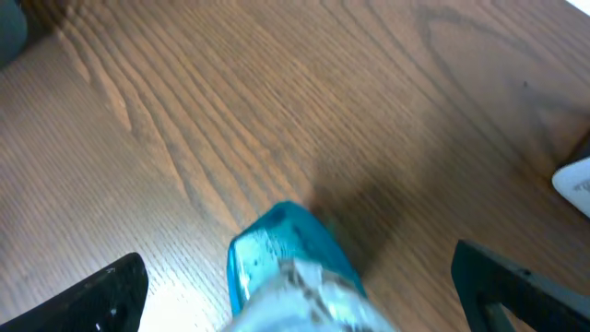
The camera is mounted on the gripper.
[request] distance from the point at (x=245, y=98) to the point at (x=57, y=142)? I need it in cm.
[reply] Straight-line distance, the point at (x=245, y=98) to the point at (x=57, y=142): 15.1 centimeters.
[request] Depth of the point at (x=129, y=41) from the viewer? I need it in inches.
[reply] The camera is separated from the point at (x=129, y=41) by 10.0 inches.
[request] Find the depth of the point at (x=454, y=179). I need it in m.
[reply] From the lens, the point at (x=454, y=179) is about 0.221 meters away.
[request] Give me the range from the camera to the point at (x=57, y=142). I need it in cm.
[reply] Along the camera's viewing axis, the point at (x=57, y=142) is 23.2 centimeters out.
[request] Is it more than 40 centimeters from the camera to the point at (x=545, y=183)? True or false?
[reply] False.
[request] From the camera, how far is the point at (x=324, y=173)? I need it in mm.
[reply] Looking through the camera, the point at (x=324, y=173) is about 223 millimeters away.
